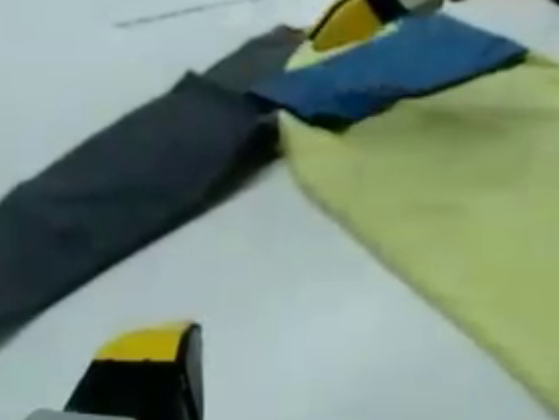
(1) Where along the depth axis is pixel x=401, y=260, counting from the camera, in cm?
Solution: 22.2 cm
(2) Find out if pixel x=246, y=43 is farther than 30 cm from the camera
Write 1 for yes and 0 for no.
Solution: 1
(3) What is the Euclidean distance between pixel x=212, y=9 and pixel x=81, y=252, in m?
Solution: 0.395 m
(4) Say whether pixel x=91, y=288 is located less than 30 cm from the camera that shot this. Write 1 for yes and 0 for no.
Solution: 1
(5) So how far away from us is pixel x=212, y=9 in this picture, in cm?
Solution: 51.2 cm
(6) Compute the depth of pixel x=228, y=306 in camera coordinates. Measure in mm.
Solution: 214 mm
